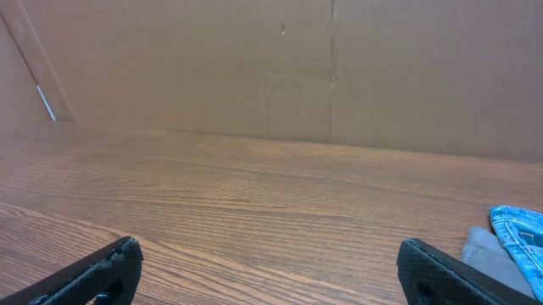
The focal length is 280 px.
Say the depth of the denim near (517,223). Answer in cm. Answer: About 33.1 centimeters.
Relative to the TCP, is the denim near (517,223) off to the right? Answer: Yes.
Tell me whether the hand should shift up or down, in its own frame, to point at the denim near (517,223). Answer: Down.
